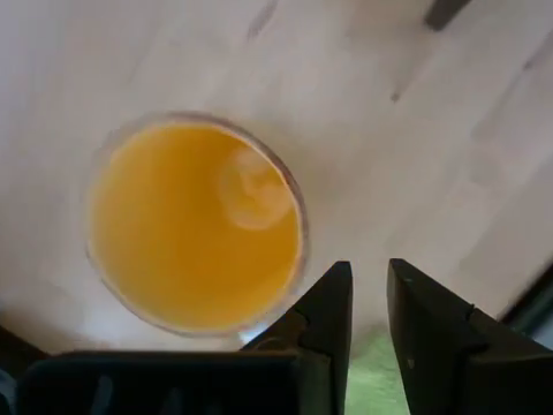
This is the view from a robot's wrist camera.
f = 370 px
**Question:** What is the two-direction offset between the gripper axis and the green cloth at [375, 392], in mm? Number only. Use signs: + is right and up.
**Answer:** [+21, -134]

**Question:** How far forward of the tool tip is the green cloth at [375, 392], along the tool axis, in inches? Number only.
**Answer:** 3.4

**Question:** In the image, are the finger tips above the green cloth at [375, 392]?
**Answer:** yes

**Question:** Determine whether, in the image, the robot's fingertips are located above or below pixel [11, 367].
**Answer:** above

